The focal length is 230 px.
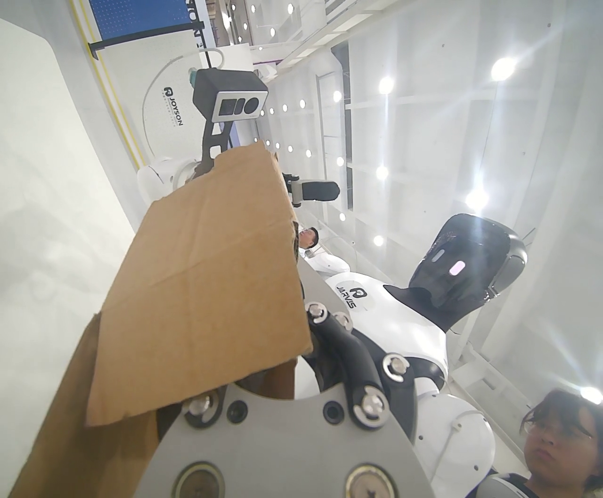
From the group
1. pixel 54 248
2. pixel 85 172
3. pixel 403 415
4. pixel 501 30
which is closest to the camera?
pixel 403 415

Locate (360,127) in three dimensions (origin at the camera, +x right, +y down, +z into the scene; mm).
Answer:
(1600, -2790, 4930)

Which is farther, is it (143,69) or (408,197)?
(408,197)

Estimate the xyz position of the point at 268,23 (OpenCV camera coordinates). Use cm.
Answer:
(-46.7, -551.8, 509.2)

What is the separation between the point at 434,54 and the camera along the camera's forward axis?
335.3cm

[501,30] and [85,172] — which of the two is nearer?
[85,172]

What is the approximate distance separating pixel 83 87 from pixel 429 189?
5.127 m

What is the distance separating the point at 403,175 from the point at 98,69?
494.9 cm

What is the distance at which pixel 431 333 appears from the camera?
0.440 meters

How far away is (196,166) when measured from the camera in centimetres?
27.1

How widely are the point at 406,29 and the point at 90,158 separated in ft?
17.243

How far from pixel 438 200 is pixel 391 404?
5036 mm

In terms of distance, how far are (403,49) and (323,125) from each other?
2.360m

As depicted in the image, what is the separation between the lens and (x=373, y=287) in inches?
19.16

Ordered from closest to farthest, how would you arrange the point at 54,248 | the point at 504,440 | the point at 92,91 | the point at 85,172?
the point at 54,248 < the point at 85,172 < the point at 92,91 < the point at 504,440

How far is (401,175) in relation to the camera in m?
4.538

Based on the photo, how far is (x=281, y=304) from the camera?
2.44 inches

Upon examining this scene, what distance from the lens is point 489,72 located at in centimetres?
293.9

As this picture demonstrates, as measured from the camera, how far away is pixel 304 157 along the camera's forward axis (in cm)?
673.1

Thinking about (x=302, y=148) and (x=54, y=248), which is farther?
(x=302, y=148)

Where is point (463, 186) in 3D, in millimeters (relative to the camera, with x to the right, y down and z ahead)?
(3027, -1140, 3755)

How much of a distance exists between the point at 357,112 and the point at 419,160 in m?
1.768

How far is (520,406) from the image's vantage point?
3.559 meters
